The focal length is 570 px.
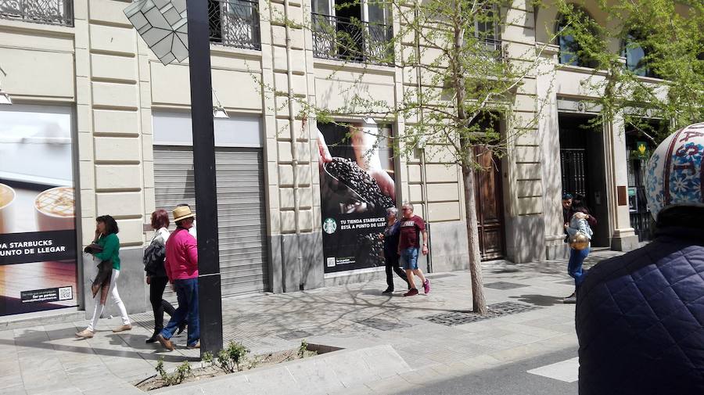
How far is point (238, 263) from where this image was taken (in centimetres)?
1118

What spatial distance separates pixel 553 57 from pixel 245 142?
952 cm

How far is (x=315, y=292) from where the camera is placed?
37.5ft

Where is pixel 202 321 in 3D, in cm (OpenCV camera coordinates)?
(-165, 137, 630)

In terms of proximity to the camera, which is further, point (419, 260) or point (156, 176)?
point (419, 260)

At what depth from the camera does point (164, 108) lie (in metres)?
10.4

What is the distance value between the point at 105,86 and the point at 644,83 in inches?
620

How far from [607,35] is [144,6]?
12.0m

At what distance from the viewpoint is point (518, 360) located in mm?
6492

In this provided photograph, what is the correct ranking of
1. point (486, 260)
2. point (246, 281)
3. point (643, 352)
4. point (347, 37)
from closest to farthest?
point (643, 352) < point (347, 37) < point (246, 281) < point (486, 260)

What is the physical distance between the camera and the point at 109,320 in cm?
930

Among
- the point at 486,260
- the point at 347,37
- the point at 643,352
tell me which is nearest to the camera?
the point at 643,352

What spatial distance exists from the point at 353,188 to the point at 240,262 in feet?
10.0

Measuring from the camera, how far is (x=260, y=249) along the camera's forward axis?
1150 cm

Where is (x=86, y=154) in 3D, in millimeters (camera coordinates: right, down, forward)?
(-4438, -719, 9500)

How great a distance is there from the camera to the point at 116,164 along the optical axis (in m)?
9.77

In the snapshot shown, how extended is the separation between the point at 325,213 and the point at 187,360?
6207mm

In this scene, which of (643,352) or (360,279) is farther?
(360,279)

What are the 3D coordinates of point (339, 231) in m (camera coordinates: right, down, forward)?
(-0.26, 0.73, 12.40)

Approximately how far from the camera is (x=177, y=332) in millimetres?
8297

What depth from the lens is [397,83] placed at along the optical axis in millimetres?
13352

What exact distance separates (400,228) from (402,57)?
4.01m

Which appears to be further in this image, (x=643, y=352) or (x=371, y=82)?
(x=371, y=82)
